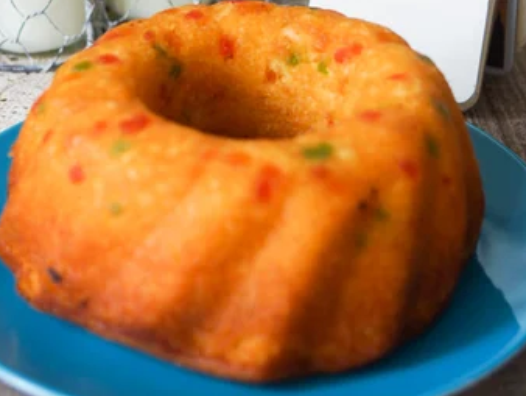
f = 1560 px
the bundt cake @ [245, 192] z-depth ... 55.9 centimetres
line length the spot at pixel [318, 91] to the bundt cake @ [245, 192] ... 9.7 centimetres
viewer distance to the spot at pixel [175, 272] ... 55.8 centimetres
